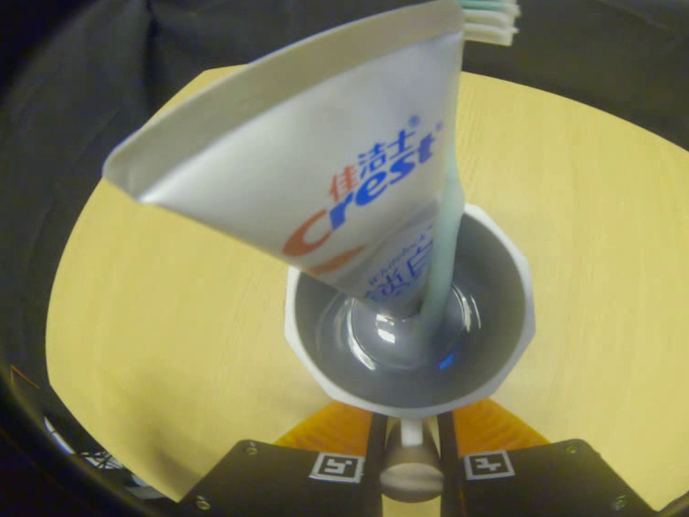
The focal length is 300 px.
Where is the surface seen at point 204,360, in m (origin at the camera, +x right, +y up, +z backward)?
(-0.135, -0.105, -0.240)

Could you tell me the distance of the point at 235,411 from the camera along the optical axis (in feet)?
0.717

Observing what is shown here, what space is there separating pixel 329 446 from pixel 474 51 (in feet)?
1.811

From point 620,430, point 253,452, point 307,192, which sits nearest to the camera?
point 307,192

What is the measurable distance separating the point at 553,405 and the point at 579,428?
42 millimetres

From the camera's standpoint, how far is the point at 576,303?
0.616 feet

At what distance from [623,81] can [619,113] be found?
3.00 inches

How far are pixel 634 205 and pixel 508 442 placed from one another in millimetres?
312

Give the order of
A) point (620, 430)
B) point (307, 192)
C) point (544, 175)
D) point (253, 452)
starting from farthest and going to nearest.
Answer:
1. point (544, 175)
2. point (620, 430)
3. point (253, 452)
4. point (307, 192)

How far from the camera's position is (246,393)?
22.2cm

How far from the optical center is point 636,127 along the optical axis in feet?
0.740

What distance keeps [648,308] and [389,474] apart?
279 millimetres

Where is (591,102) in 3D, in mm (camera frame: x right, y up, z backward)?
(385, 298, -292)

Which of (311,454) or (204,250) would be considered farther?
(204,250)

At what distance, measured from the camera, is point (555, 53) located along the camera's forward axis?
0.256 meters

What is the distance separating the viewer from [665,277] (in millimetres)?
162

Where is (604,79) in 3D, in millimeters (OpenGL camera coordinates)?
(377, 323, -238)

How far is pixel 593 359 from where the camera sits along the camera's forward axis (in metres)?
0.166

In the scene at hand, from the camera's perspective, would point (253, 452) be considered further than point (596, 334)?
No

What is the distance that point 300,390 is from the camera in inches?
8.44

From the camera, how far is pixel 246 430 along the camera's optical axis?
211mm

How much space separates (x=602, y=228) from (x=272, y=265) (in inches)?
12.22

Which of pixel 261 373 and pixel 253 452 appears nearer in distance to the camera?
pixel 253 452
